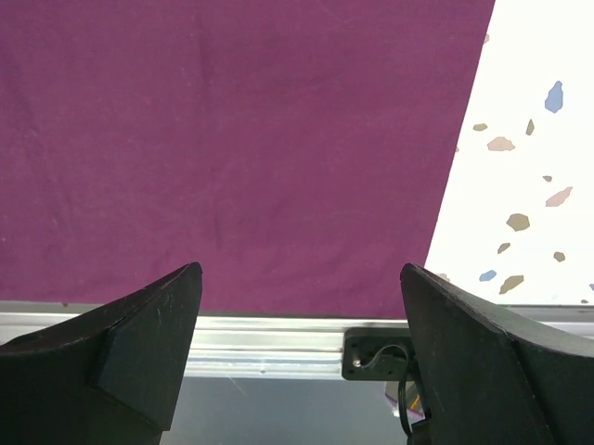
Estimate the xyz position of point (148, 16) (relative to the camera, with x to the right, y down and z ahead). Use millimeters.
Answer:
(-98, -132, 225)

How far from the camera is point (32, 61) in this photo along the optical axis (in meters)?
0.239

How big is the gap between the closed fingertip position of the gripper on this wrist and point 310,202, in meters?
0.146

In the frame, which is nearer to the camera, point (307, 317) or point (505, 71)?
point (505, 71)

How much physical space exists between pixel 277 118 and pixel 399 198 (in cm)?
11.3

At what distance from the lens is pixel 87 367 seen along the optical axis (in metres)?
0.070

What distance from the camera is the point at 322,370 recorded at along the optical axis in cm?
39.2

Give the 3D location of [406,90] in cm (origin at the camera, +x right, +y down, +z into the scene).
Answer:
(6.9, -9.4, 24.6)

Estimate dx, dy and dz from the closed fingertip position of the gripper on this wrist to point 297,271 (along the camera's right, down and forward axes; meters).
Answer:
(-0.005, 0.020, 0.176)

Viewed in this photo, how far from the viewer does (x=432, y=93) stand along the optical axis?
247 millimetres

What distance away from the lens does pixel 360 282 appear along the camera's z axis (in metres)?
0.332

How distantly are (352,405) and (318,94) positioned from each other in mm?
351

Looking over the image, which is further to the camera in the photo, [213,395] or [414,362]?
[213,395]

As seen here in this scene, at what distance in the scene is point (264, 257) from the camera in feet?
1.045

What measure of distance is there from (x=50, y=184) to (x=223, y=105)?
157mm

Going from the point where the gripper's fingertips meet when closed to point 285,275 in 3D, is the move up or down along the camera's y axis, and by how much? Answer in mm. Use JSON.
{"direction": "down", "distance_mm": 25}

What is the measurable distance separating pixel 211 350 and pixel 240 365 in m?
0.037

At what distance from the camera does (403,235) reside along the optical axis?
1.002 feet

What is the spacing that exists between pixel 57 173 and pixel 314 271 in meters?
0.221

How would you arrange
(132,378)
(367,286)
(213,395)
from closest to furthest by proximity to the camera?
(132,378) < (367,286) < (213,395)

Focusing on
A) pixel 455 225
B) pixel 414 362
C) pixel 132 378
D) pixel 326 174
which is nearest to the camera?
pixel 132 378

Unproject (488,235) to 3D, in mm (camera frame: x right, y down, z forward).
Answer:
(156, 6, 307)

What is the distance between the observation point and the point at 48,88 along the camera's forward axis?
0.248 metres

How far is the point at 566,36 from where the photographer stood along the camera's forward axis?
0.230 metres

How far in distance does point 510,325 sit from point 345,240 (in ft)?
0.748

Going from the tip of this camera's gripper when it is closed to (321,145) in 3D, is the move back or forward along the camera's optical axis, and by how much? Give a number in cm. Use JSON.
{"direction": "forward", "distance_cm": 11.7}

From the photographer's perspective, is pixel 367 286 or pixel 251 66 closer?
pixel 251 66
